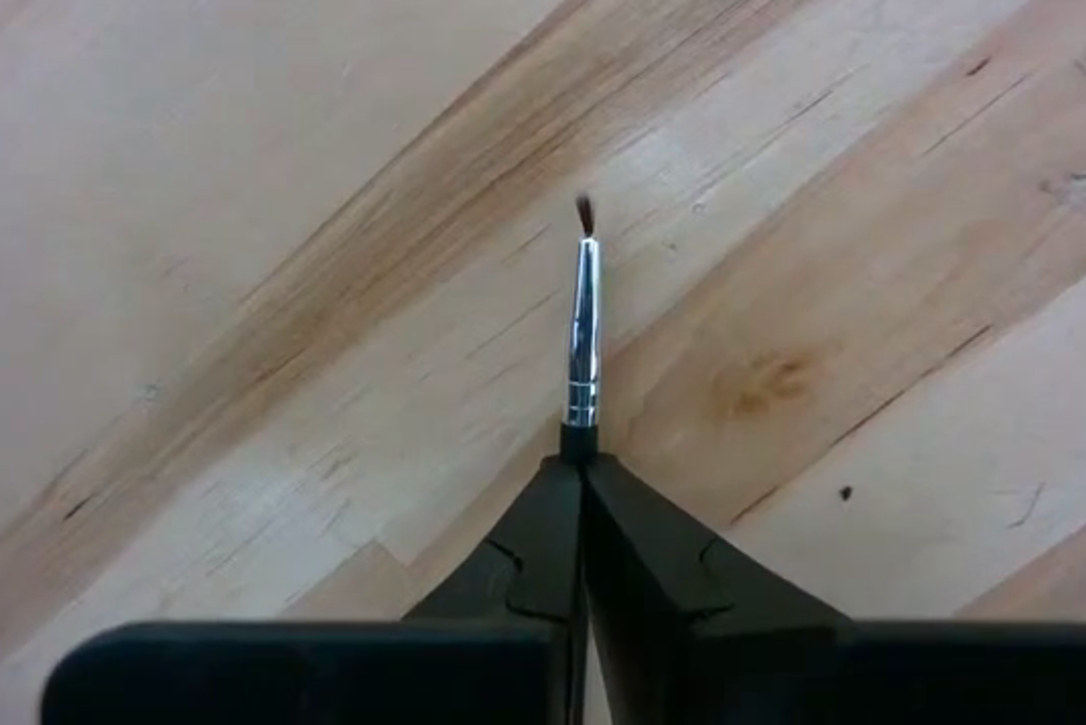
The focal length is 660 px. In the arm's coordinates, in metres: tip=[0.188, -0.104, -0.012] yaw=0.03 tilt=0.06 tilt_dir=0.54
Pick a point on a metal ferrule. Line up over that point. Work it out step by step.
Metal ferrule: pixel (579, 409)
Where the gripper would land: (576, 469)
Offset right in the image ≈ -0.001 m
Offset up in the image ≈ 0.012 m
Image right, in the arm's axes = (cos(yaw), sin(yaw)) = (cos(0.03), sin(0.03)) = (1.000, 0.030)
Image up, in the arm's axes = (-sin(yaw), cos(yaw)) = (-0.030, 1.000)
Move = offset right × image right + offset up × image up = -0.001 × (1.000, 0.030) + 0.012 × (-0.030, 1.000) = (-0.001, 0.012) m
Target = tip + move = (0.188, -0.104) + (-0.001, 0.012) = (0.187, -0.092) m
Length of the move = √((-0.001)² + 0.012²) = 0.012 m
Lined up already (within 0.02 m)? 0.012 < 0.02, so yes
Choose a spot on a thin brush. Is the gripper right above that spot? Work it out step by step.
Thin brush: pixel (579, 342)
Where the gripper would land: (576, 469)
Offset right in the image ≈ 0.000 m
Offset up in the image ≈ 0.023 m
Image right, in the arm's axes = (cos(yaw), sin(yaw)) = (cos(0.03), sin(0.03)) = (1.000, 0.030)
Image up, in the arm's axes = (-sin(yaw), cos(yaw)) = (-0.030, 1.000)
Move = offset right × image right + offset up × image up = 0.000 × (1.000, 0.030) + 0.023 × (-0.030, 1.000) = (-0.001, 0.023) m
Target = tip + move = (0.188, -0.104) + (-0.001, 0.023) = (0.187, -0.081) m
Length of the move = √((-0.001)² + 0.023²) = 0.023 m
Lined up (within 0.02 m)? 0.023 ≥ 0.02, so no
